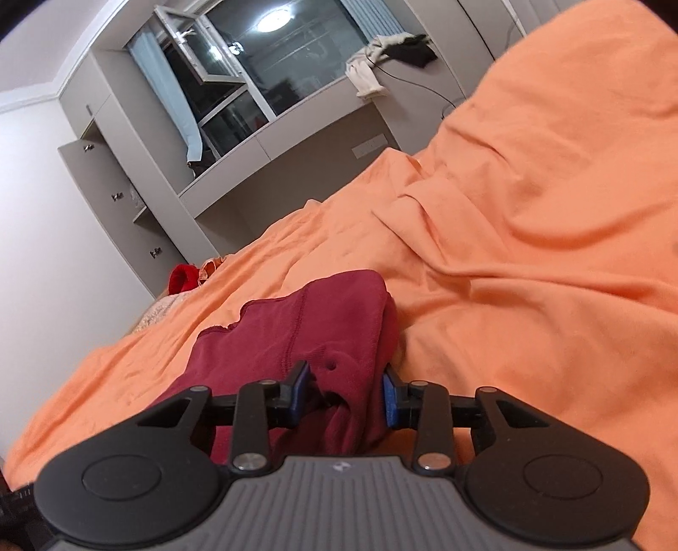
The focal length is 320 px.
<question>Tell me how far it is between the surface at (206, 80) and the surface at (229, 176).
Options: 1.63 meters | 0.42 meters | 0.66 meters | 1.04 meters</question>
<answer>0.66 meters</answer>
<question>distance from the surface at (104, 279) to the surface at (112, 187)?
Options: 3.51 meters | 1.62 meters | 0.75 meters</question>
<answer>0.75 meters</answer>
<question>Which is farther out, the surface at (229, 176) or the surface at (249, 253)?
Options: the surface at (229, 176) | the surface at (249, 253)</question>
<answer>the surface at (229, 176)</answer>
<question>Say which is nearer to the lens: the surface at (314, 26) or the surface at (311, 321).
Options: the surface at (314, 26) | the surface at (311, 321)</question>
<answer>the surface at (311, 321)</answer>
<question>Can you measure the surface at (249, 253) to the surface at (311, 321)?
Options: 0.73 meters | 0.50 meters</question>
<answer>0.50 meters</answer>
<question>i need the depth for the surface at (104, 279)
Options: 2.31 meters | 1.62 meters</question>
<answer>1.62 meters</answer>
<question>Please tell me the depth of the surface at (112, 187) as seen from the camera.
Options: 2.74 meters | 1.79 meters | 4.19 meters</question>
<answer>1.79 meters</answer>
